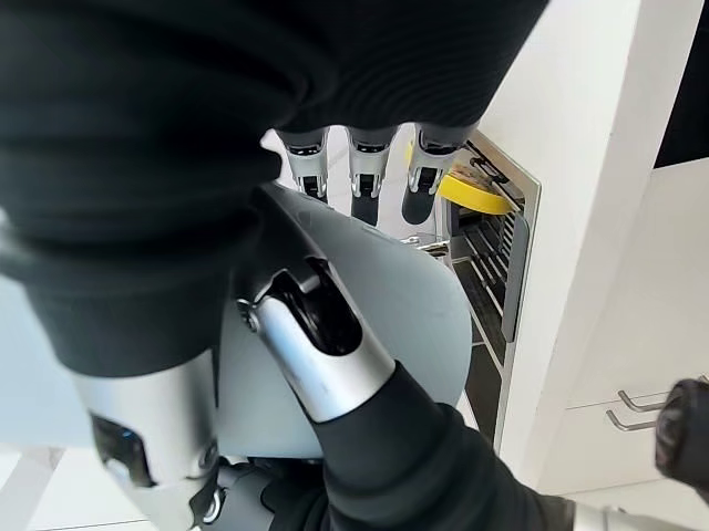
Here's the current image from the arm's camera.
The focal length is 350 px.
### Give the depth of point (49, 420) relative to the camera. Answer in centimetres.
9.7 centimetres.

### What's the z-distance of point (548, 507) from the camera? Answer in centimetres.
11.0 centimetres.

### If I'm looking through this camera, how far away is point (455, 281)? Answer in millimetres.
124 millimetres.

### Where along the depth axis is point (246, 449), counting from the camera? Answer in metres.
0.107 metres.

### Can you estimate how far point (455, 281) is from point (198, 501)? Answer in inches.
4.0 inches.

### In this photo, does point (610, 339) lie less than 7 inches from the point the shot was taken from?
No.

